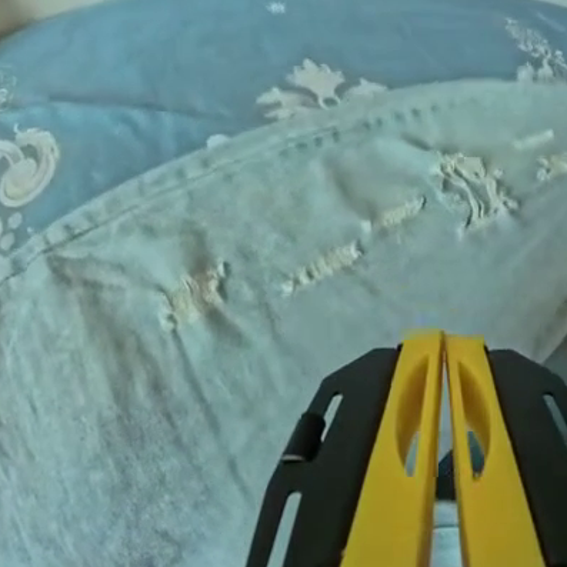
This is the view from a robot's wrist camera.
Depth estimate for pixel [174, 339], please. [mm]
Approximately 329 mm.
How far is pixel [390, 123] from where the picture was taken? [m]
I'd estimate 0.443 m.
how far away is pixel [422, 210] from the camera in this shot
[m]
Its depth is about 0.383 m.
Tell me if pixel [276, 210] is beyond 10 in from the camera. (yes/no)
yes
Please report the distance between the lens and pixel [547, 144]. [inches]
I'd estimate 17.5 in.
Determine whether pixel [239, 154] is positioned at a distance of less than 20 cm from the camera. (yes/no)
no
